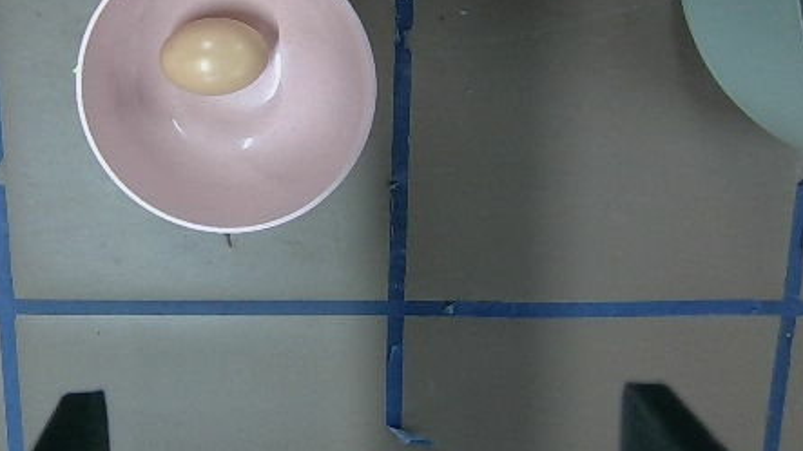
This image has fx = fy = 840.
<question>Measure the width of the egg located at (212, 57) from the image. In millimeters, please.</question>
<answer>About 57 millimeters</answer>
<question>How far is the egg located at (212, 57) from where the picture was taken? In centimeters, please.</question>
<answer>About 44.4 centimeters</answer>
